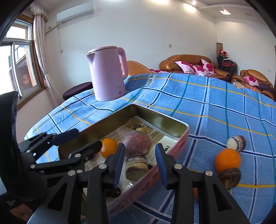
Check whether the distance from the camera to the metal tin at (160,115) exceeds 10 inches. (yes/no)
no
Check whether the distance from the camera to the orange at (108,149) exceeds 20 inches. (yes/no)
no
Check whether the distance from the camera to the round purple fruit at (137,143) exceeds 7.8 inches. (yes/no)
no
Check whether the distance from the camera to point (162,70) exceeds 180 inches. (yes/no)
no
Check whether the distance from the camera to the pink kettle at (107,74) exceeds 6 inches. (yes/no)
yes
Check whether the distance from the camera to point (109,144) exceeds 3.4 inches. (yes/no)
yes
